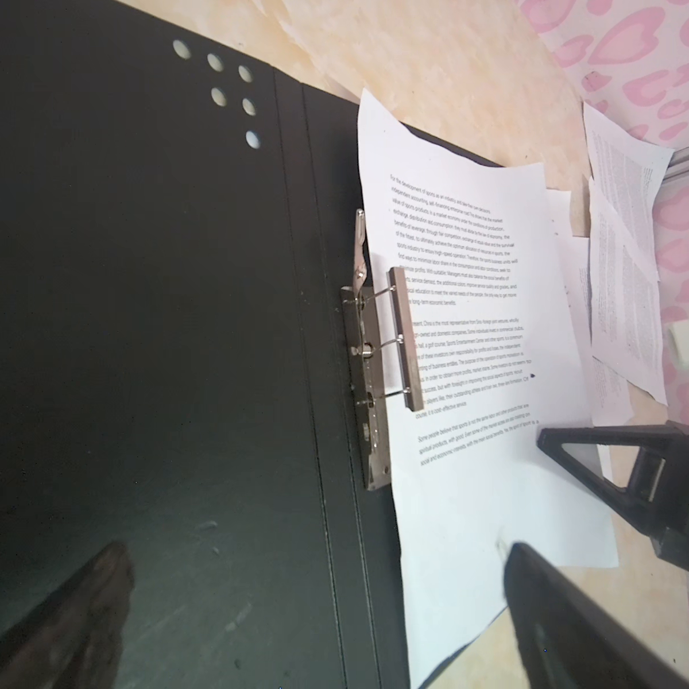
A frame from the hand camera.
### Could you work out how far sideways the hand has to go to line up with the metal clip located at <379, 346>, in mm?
Right: 35 mm

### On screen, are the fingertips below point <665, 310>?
Yes

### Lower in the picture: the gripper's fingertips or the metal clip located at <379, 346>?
The gripper's fingertips

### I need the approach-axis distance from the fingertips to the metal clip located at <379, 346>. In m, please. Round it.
About 0.11 m

